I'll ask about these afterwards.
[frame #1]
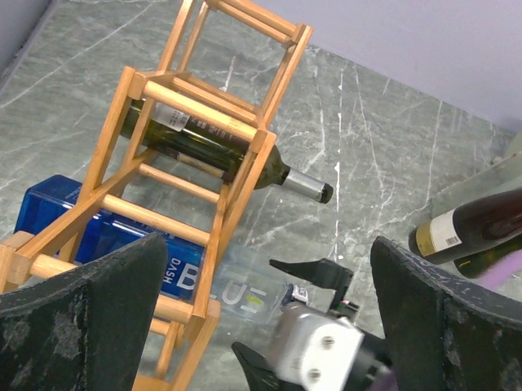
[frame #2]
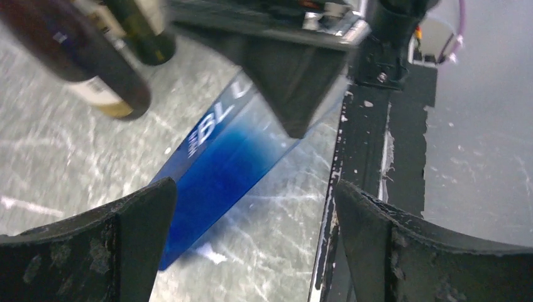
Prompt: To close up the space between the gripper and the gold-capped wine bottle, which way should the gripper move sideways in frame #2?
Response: left

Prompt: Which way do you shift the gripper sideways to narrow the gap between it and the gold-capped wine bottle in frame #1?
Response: right

